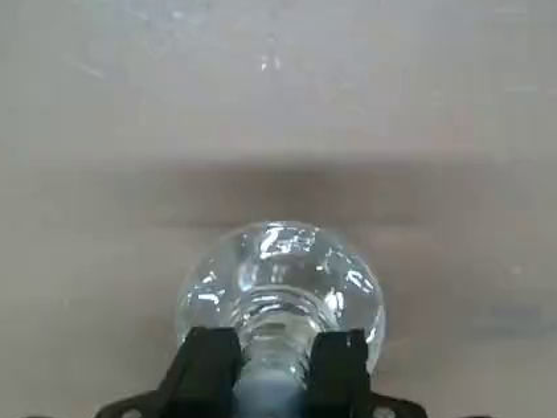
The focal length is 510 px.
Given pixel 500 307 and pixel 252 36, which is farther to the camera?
pixel 500 307

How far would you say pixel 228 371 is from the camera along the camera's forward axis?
0.121 m

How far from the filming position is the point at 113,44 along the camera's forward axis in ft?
0.712

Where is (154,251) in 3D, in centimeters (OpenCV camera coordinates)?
(-5.6, 1.9, 23.4)

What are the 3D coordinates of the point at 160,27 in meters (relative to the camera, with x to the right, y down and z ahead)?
(-0.049, -0.076, 0.215)

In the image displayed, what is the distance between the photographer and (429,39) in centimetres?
21.3

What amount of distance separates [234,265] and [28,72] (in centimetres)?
12.1

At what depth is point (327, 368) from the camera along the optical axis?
122mm

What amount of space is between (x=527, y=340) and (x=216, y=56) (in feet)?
0.638

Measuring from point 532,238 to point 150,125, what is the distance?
0.179 metres

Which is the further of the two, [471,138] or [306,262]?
[471,138]

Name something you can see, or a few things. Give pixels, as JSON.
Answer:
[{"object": "alcohol lamp", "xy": [277, 283]}]

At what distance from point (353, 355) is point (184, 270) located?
0.124m

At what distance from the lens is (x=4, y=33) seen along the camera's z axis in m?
0.218

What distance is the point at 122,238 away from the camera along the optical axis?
0.765ft

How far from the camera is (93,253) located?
23.5 centimetres

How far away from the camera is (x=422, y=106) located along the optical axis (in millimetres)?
219
